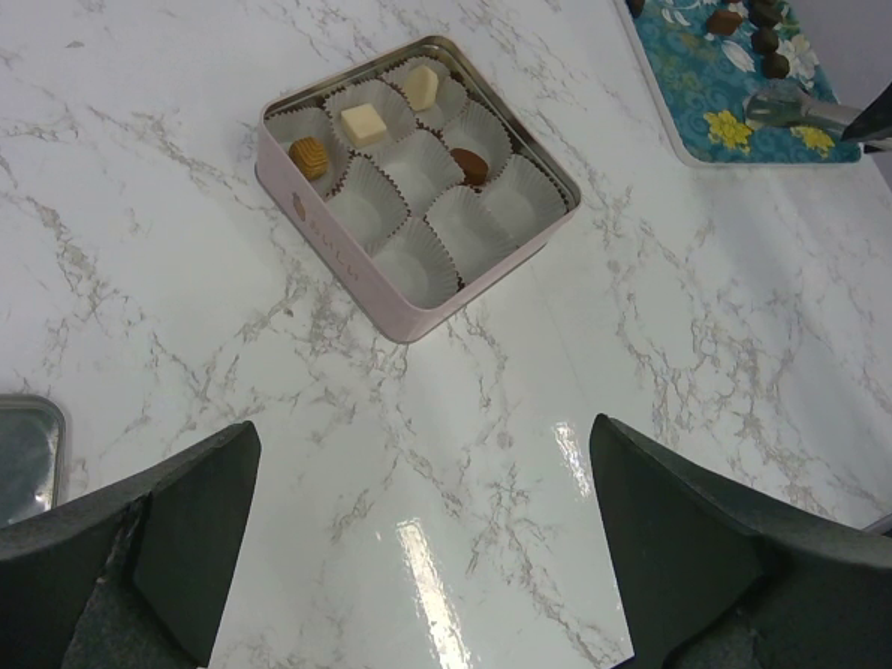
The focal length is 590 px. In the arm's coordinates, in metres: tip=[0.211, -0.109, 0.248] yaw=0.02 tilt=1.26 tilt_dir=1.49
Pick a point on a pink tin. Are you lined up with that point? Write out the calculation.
Pink tin: at (346, 262)
Going straight down, the gripper lands at: (312, 525)
Offset right in the image ≈ 0.007 m
Offset up in the image ≈ 0.168 m
Image right, in the arm's axes = (cos(yaw), sin(yaw)) = (cos(0.02), sin(0.02)) = (1.000, 0.020)
Image up, in the arm's axes = (-sin(yaw), cos(yaw)) = (-0.020, 1.000)
Move = offset right · image right + offset up · image up = 0.007 · (1.000, 0.020) + 0.168 · (-0.020, 1.000) = (0.004, 0.168) m
Goal = tip + move = (0.211, -0.109) + (0.004, 0.168) = (0.215, 0.059) m
Length of the move = √(0.004² + 0.168²) = 0.168 m
Lined up (within 0.02 m)? 0.168 ≥ 0.02, so no
